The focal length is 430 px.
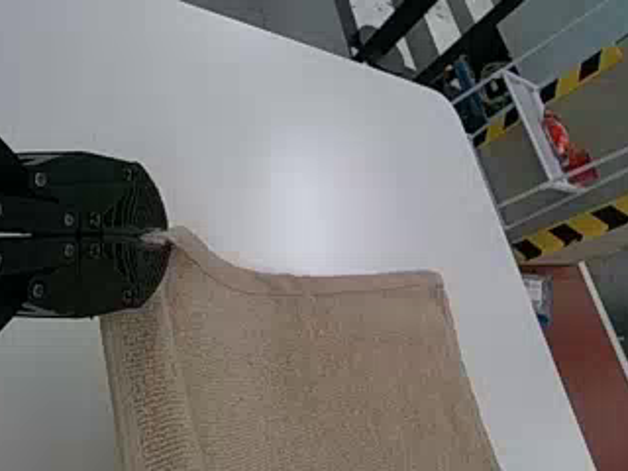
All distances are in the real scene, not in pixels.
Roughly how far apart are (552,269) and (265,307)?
2.54 metres

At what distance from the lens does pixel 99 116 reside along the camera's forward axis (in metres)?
0.28

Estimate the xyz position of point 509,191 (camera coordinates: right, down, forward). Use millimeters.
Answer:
(968, -219, 2110)

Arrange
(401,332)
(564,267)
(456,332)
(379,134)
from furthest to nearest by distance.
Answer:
(564,267) → (379,134) → (456,332) → (401,332)

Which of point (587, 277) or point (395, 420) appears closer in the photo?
point (395, 420)

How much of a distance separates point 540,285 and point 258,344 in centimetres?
192.7

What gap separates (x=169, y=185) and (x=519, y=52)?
230.2 cm

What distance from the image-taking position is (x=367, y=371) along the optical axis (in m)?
0.31

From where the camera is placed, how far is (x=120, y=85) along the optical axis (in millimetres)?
302

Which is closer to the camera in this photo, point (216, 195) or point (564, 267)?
point (216, 195)

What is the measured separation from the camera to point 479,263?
467 mm

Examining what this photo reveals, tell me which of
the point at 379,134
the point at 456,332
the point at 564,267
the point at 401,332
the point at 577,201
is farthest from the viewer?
the point at 564,267

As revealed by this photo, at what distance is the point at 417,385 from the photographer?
13.21 inches

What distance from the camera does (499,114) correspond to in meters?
2.14

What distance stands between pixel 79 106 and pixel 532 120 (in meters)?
1.85

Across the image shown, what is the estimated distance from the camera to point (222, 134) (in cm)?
33.8

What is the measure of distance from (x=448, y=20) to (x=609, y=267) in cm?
204.5

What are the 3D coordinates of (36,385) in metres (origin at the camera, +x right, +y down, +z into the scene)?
(-0.138, 0.075, 0.209)

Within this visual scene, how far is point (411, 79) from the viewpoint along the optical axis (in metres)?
2.28

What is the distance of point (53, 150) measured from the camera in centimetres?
25.9

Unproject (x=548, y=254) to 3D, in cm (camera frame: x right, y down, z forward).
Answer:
(110.2, 8.8, 199.9)

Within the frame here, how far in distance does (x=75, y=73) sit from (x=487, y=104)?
7.454 feet

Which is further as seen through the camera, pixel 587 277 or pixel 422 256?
pixel 587 277
